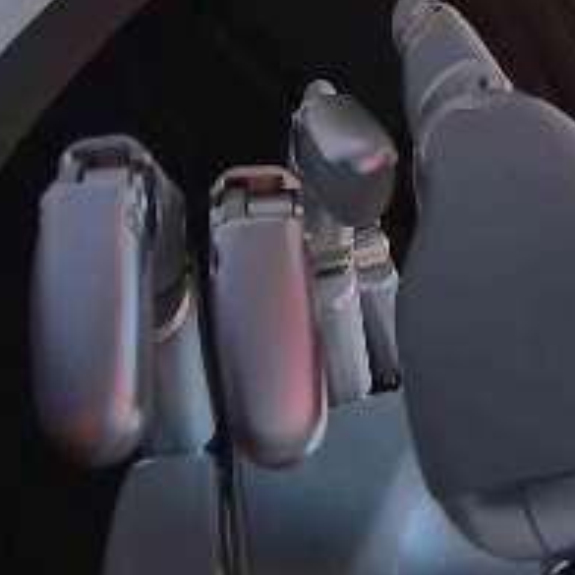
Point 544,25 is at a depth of 105.5 cm.
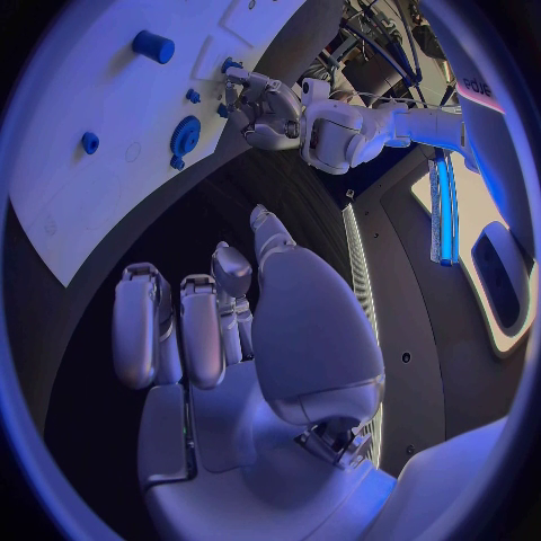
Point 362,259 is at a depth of 178.8 cm.
